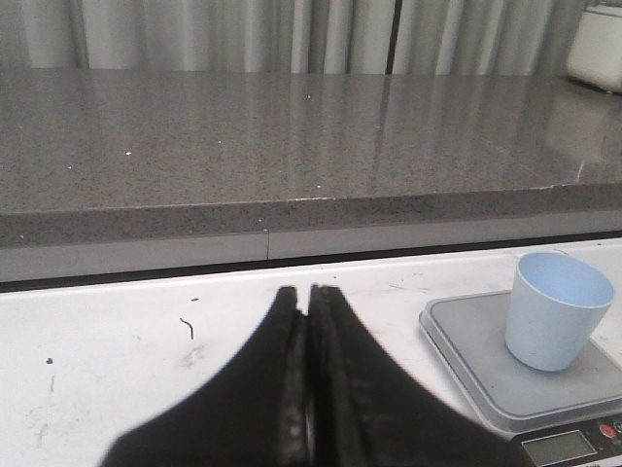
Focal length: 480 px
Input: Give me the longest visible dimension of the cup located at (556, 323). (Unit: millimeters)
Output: 101
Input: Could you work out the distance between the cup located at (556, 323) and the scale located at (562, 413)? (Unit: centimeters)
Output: 7.4
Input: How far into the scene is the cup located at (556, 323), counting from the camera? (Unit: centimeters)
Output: 37.9
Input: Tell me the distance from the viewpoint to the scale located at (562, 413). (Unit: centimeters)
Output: 38.4
